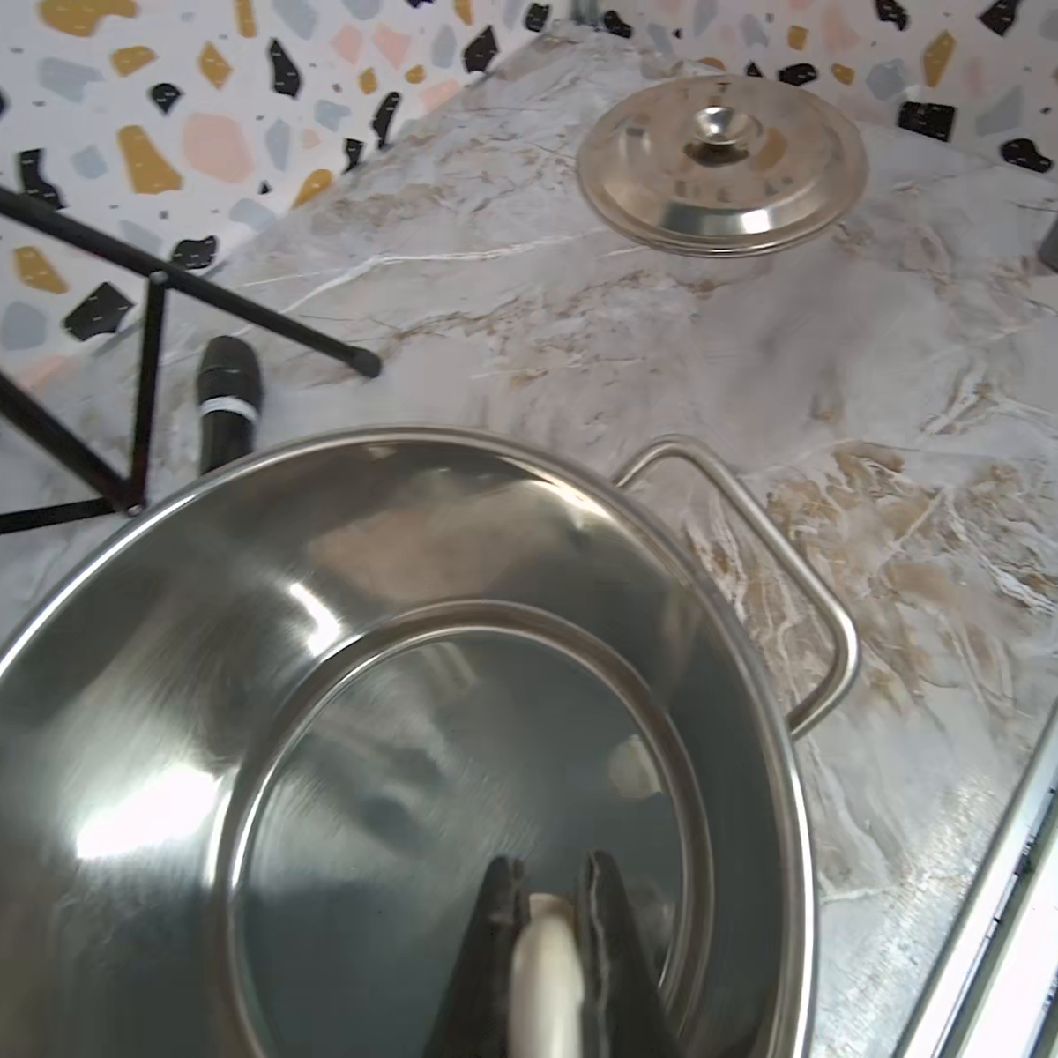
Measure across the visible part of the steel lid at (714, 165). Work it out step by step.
Real span ≈ 26.6 cm
Edges: (577, 165), (866, 165)
Span in pixels = 866 − 577 = 289 px
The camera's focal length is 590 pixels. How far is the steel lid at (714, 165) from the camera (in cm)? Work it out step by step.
Distance = focal length × real span / span in pixels = 590 × 26.6 / 289 = 54.3 cm
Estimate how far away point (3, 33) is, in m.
0.405
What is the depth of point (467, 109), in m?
0.640
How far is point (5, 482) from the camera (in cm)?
45.2
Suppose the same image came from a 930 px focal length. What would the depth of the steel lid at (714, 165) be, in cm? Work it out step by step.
Distance = focal length × real span / span in pixels = 930 × 26.6 / 289 = 85.6 cm
